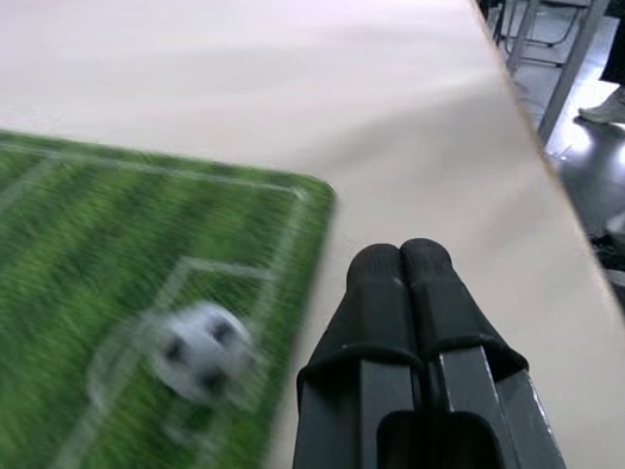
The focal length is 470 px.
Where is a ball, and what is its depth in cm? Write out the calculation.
Pixel: (189, 346)
Edge pixels: (167, 385), (235, 316)
Apparent size = √((235 - 167)² + (385 - 316)²) = 97 px
Actual size ≈ 2.5 cm
Depth = focal length · actual size / apparent size = 470 · 2.5 / 97 = 12.1 cm
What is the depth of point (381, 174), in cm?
20.7
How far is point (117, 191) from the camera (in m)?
0.178
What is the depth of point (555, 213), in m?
0.199
